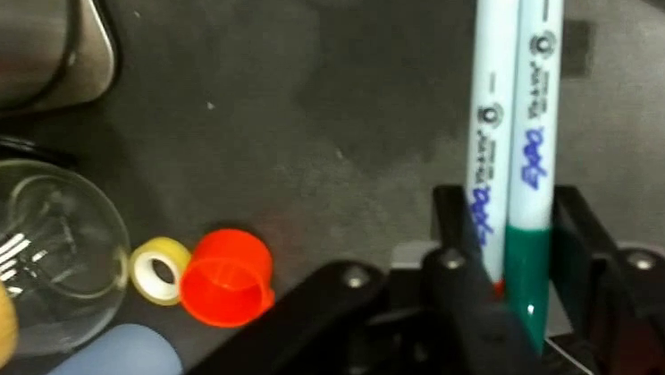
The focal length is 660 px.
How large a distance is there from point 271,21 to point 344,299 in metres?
0.29

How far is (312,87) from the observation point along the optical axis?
1.273 feet

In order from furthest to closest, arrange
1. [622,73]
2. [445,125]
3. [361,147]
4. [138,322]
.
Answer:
[138,322]
[361,147]
[445,125]
[622,73]

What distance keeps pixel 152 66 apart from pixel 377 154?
0.507 feet

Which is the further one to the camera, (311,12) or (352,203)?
(352,203)

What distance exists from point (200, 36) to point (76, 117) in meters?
0.12

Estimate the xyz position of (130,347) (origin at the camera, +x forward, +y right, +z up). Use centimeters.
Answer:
(48.8, -14.2, -11.4)

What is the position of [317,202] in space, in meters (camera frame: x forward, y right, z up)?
(0.415, -0.009, -0.009)

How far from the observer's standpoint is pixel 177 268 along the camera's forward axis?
18.03 inches

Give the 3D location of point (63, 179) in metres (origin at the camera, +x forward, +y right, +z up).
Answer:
(0.464, -0.182, 0.006)

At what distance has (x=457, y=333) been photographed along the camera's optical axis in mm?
96

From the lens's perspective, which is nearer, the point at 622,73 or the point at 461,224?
the point at 461,224

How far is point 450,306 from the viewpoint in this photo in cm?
10.4

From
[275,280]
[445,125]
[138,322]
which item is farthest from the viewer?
[138,322]

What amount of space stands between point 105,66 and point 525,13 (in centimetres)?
32.7

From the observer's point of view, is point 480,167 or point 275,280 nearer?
point 480,167

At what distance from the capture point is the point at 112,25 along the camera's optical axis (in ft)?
1.38

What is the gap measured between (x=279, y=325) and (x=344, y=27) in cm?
28.4

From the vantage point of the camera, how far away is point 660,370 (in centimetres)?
9.8

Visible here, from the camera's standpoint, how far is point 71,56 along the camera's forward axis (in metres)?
0.42

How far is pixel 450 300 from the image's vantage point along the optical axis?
0.11m

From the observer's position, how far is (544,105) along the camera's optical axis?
0.15 m

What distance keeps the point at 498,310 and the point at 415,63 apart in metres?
0.27
